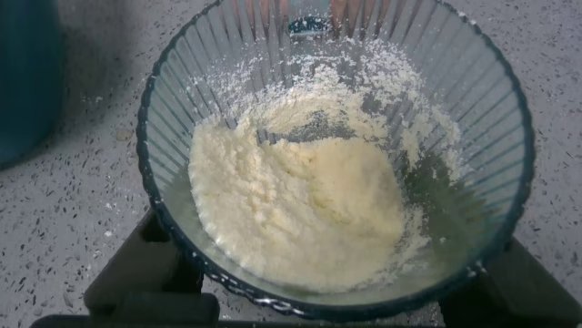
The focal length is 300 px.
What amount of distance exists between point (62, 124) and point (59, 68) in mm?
36

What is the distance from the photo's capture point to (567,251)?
150mm

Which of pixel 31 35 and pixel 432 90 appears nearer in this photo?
pixel 432 90

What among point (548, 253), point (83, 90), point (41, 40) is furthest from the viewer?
point (83, 90)

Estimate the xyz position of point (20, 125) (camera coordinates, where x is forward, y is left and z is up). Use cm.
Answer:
(15.9, 14.6, 2.3)

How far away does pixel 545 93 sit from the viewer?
189 mm

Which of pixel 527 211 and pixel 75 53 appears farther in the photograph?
pixel 75 53

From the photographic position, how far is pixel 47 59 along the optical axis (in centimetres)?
17.6

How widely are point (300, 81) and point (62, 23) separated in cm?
23.0

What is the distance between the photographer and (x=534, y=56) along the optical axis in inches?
7.96

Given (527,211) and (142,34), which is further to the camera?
(142,34)

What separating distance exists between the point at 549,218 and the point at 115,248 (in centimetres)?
23.5

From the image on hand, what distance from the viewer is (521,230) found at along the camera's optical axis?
15.5 centimetres

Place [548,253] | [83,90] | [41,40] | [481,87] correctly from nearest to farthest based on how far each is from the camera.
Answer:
[481,87], [548,253], [41,40], [83,90]

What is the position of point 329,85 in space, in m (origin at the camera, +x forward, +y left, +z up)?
(0.120, -0.017, 0.033)

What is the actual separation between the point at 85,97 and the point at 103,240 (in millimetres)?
105

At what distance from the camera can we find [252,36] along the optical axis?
0.108 m

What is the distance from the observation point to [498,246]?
2.74 inches

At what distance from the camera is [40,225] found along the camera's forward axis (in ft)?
0.545

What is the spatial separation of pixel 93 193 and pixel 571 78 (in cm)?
31.2

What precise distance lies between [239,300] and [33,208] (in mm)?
134

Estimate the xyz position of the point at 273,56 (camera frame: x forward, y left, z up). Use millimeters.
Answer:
(114, 6, 43)

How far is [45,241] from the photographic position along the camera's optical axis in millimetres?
162
